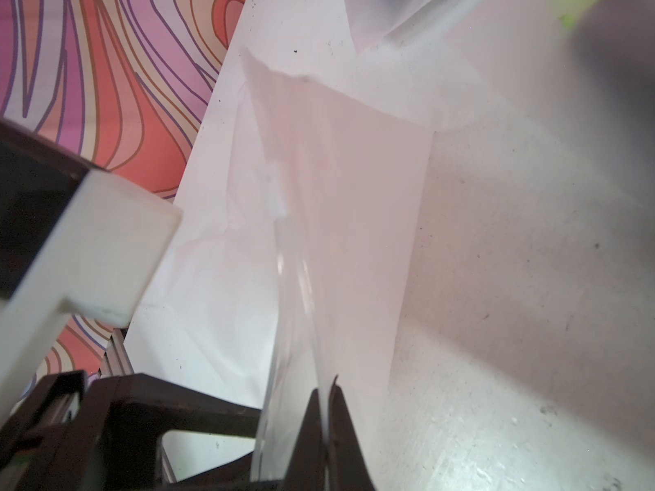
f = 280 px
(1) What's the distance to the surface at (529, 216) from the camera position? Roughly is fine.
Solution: About 14 cm.
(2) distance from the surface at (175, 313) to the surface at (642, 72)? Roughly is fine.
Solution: About 45 cm.
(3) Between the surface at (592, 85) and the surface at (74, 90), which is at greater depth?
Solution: The surface at (74, 90).
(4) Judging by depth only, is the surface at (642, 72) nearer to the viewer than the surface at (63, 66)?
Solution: Yes.
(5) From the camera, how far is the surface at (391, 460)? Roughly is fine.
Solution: About 17 cm.
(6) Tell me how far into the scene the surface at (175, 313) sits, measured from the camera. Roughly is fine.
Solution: About 36 cm.
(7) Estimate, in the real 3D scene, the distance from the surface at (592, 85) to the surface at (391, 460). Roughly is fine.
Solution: About 22 cm.
